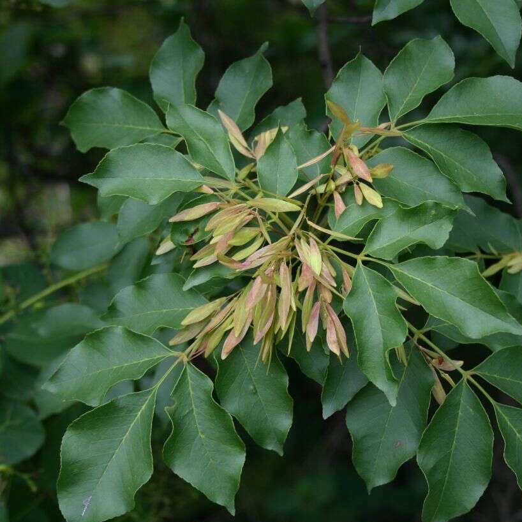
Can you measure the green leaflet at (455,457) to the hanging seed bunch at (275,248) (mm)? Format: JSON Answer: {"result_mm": 118}
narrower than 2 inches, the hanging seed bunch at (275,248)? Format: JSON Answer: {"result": false}
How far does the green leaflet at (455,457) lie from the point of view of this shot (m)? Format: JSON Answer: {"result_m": 0.444}
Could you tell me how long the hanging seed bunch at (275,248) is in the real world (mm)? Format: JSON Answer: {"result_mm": 114}
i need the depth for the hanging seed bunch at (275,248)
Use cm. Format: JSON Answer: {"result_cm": 41.9}
